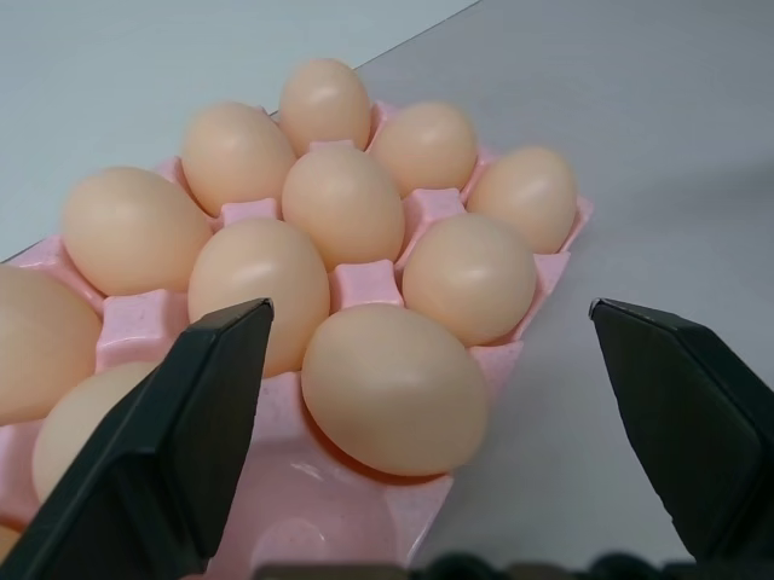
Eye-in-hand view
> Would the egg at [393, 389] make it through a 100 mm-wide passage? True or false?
True
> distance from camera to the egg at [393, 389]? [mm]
It's roughly 103 mm from the lens.
